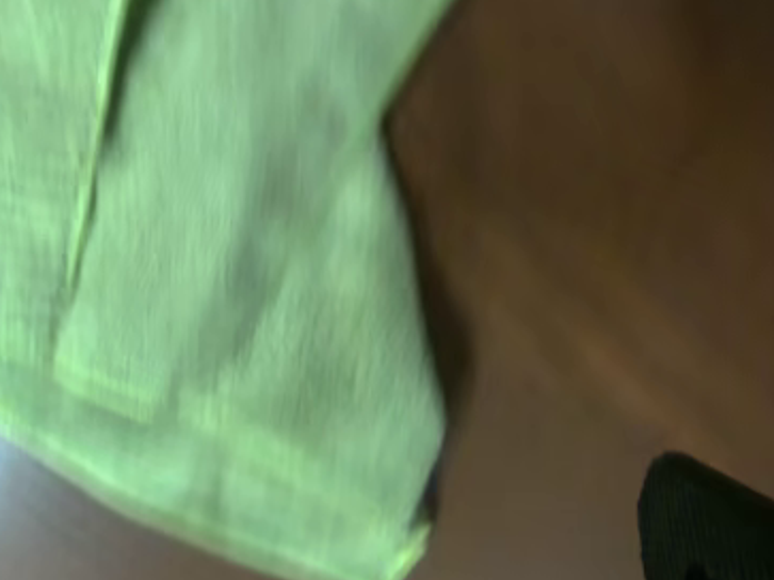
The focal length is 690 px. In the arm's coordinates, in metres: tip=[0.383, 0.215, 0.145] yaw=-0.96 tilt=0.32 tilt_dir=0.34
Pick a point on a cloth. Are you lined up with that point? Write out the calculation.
Cloth: at (141, 269)
Going straight down, the gripper lands at: (260, 314)
Offset right in the image ≈ -0.037 m
Offset up in the image ≈ 0.017 m
Image right, in the arm's axes = (cos(yaw), sin(yaw)) = (cos(-0.96), sin(-0.96)) = (0.574, -0.819)
Image up, in the arm's axes = (-sin(yaw), cos(yaw)) = (0.819, 0.574)
Move = offset right · image right + offset up · image up = -0.037 · (0.574, -0.819) + 0.017 · (0.819, 0.574) = (-0.007, 0.040) m
Goal = tip + move = (0.383, 0.215) + (-0.007, 0.040) = (0.376, 0.255) m
Length of the move = √((-0.007)² + 0.040²) = 0.041 m
Lined up (within 0.02 m)? 0.041 ≥ 0.02, so no
